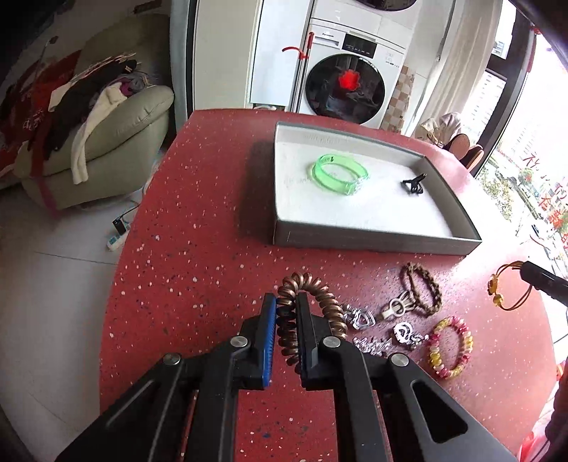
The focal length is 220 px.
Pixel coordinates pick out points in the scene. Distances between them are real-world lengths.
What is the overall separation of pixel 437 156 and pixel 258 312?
0.59 m

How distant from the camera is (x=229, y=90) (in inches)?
31.24

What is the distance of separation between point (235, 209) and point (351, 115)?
1280 millimetres

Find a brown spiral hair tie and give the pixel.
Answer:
[312,288]

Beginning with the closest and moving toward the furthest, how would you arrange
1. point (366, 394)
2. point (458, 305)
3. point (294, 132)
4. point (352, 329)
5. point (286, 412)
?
point (366, 394) < point (286, 412) < point (352, 329) < point (458, 305) < point (294, 132)

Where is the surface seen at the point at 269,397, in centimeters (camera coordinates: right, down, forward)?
(-1.2, 10.9, 12.6)

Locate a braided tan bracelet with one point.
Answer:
[422, 290]

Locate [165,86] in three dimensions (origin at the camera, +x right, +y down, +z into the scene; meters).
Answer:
(-0.570, -0.735, 0.720)

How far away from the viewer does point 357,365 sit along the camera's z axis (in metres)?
0.06

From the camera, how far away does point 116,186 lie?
2.372ft

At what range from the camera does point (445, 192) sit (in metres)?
0.30

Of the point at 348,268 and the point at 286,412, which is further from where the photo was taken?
the point at 348,268

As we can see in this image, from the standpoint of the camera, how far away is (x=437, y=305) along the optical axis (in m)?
0.18

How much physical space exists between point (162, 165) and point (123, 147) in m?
0.63

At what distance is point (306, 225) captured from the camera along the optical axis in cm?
17.6

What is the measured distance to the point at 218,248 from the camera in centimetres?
19.4

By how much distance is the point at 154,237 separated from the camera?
0.19 meters

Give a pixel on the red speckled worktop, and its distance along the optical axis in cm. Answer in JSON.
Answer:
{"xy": [199, 198], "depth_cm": 22.9}

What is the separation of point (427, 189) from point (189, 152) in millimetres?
396

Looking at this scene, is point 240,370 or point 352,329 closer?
point 240,370
